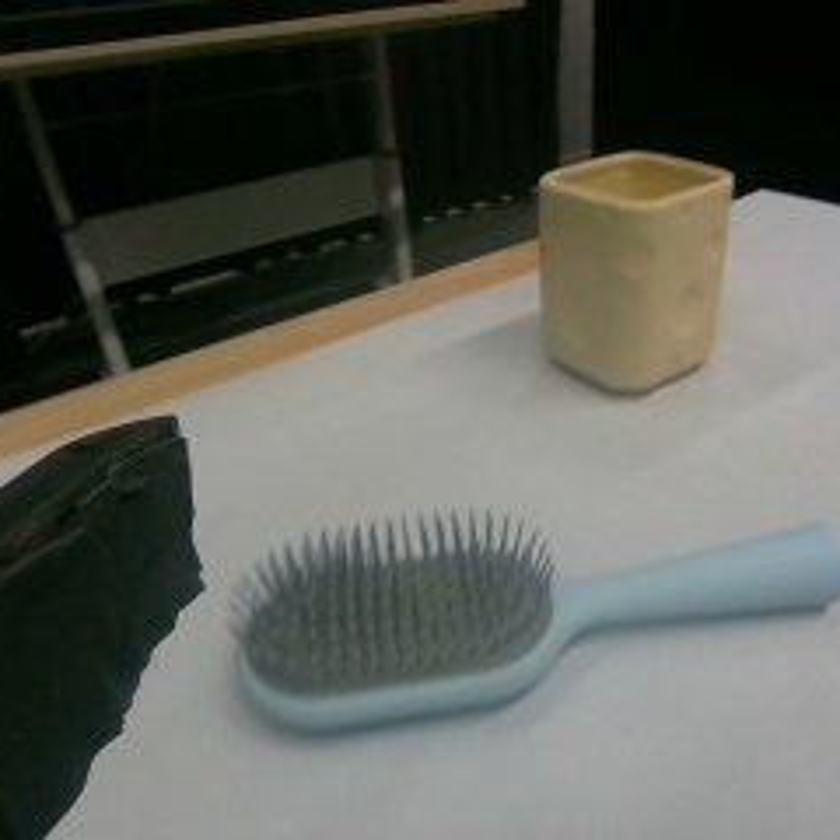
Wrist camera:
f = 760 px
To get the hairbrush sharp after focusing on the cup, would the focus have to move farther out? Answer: No
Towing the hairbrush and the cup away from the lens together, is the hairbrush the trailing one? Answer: Yes
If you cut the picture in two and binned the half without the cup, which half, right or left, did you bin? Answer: Left
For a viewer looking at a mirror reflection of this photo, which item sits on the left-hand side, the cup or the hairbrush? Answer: The cup
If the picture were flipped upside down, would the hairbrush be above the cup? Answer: Yes
